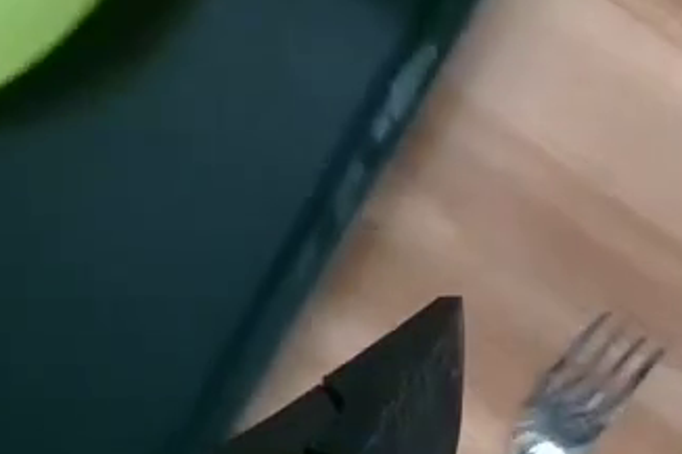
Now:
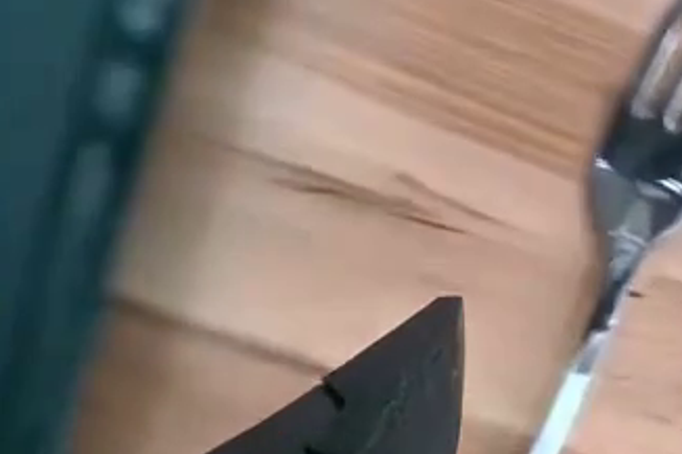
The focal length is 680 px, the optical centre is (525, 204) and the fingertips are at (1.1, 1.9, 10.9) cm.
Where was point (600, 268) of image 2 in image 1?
out of view
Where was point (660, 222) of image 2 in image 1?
out of view
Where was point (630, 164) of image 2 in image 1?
[543, 418]
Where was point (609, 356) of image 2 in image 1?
out of view
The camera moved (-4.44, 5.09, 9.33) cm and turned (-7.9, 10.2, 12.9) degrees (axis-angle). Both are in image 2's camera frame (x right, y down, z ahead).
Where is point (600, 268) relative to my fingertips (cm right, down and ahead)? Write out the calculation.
Same point in image 1: out of view, so can't triangulate
Depth ≈ 14.2 cm
Right of the camera = (x − centre x) × depth / focal length = (600 − 525) × 14.2 / 680 = 1.6 cm
Down from the camera = (y − centre y) × depth / focal length = (268 − 204) × 14.2 / 680 = 1.3 cm
Offset = (right, down, depth) − fingertips = (1.6, 1.3, 14.2) − (1.1, 1.9, 10.9) = (0.5, -0.6, 3.3) cm
Between the fingers? no
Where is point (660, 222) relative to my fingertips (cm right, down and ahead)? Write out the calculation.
Same point in image 1: out of view, so can't triangulate
Depth ≈ 14.1 cm
Right of the camera = (x − centre x) × depth / focal length = (660 − 525) × 14.1 / 680 = 2.8 cm
Down from the camera = (y − centre y) × depth / focal length = (222 − 204) × 14.1 / 680 = 0.4 cm
Offset = (right, down, depth) − fingertips = (2.8, 0.4, 14.1) − (1.1, 1.9, 10.9) = (1.7, -1.5, 3.2) cm
Between the fingers? no
